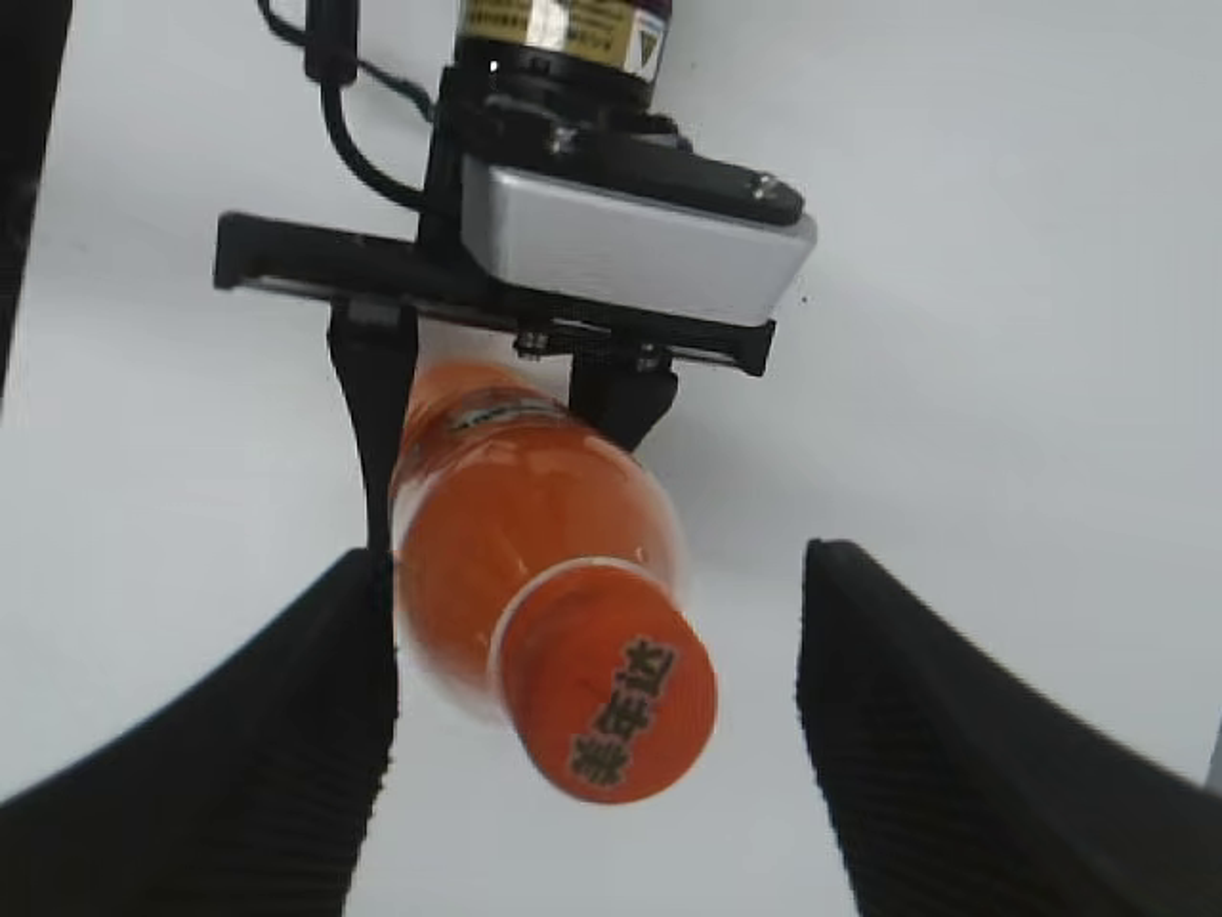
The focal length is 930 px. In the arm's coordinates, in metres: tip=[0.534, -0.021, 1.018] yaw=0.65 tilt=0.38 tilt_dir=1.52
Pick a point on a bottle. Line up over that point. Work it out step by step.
Bottle: pixel (537, 539)
Going straight down, the gripper lands at: (569, 574)
Error right in the image ≈ -0.001 m
Error up in the image ≈ -0.001 m
Image right, in the arm's axes = (cos(yaw), sin(yaw)) = (cos(0.65), sin(0.65)) = (0.796, 0.605)
Image up, in the arm's axes = (-sin(yaw), cos(yaw)) = (-0.605, 0.796)
Move = error right × image right + error up × image up = -0.001 × (0.796, 0.605) + (-0.001) × (-0.605, 0.796) = (0.000, -0.001) m
Goal = tip + move = (0.534, -0.021) + (0.000, -0.001) = (0.534, -0.022) m
Distance to move = √(0.000² + (-0.001)²) = 0.001 m
Lined up before moving (within 0.02 m)? 0.001 < 0.02, so yes
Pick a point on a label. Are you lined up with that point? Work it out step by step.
Label: pixel (608, 33)
Going straight down, the gripper lands at: (569, 574)
Error right in the image ≈ 0.034 m
Error up in the image ≈ 0.105 m
Image right, in the arm's axes = (cos(yaw), sin(yaw)) = (cos(0.65), sin(0.65)) = (0.796, 0.605)
Image up, in the arm's axes = (-sin(yaw), cos(yaw)) = (-0.605, 0.796)
Move = error right × image right + error up × image up = 0.034 × (0.796, 0.605) + 0.105 × (-0.605, 0.796) = (-0.036, 0.104) m
Goal = tip + move = (0.534, -0.021) + (-0.036, 0.104) = (0.498, 0.083) m
Distance to move = √((-0.036)² + 0.104²) = 0.110 m
Lined up (within 0.02 m)? 0.110 ≥ 0.02, so no
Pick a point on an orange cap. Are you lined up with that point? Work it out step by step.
Orange cap: pixel (608, 682)
Going straight down, the gripper lands at: (569, 574)
Error right in the image ≈ 0.003 m
Error up in the image ≈ -0.013 m
Image right, in the arm's axes = (cos(yaw), sin(yaw)) = (cos(0.65), sin(0.65)) = (0.796, 0.605)
Image up, in the arm's axes = (-sin(yaw), cos(yaw)) = (-0.605, 0.796)
Move = error right × image right + error up × image up = 0.003 × (0.796, 0.605) + (-0.013) × (-0.605, 0.796) = (0.010, -0.009) m
Goal = tip + move = (0.534, -0.021) + (0.010, -0.009) = (0.544, -0.030) m
Distance to move = √(0.010² + (-0.009)²) = 0.013 m
Lined up (within 0.02 m)? 0.013 < 0.02, so yes
